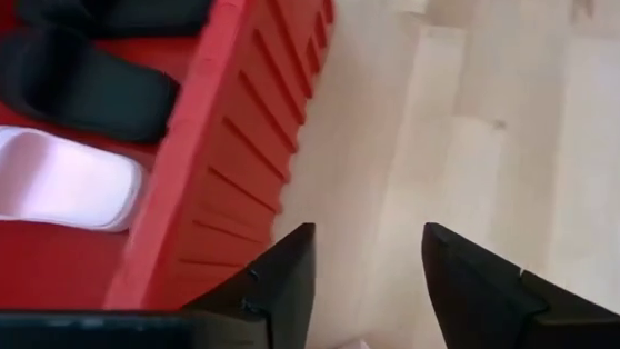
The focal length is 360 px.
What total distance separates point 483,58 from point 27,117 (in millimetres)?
498

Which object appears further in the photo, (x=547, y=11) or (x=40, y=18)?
(x=40, y=18)

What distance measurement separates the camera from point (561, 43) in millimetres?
339

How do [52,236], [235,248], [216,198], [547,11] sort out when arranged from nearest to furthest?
[216,198]
[235,248]
[547,11]
[52,236]

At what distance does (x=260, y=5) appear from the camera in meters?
0.197

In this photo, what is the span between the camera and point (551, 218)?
296 millimetres

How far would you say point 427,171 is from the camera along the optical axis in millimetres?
334

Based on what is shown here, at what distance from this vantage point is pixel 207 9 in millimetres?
412

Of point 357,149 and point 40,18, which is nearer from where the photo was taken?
point 357,149

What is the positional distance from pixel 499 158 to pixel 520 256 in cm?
8.9

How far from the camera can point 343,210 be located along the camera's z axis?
34.3 cm

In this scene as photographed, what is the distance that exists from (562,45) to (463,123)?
12.7 centimetres

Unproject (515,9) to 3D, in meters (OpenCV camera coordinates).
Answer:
(0.214, -0.172, 0.364)

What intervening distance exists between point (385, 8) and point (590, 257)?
0.319 metres

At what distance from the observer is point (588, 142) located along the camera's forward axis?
1.006ft

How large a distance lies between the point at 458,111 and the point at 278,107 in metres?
0.177

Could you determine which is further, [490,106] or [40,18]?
[40,18]

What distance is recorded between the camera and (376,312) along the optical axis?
1.011 feet

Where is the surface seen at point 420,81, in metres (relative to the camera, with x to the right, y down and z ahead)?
(0.114, -0.095, 0.365)

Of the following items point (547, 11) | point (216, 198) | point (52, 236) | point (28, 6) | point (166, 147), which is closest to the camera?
point (166, 147)

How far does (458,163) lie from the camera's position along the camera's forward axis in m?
0.329

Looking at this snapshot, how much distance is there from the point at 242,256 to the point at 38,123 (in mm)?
326

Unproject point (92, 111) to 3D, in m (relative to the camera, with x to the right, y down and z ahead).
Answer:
(-0.234, -0.068, 0.399)
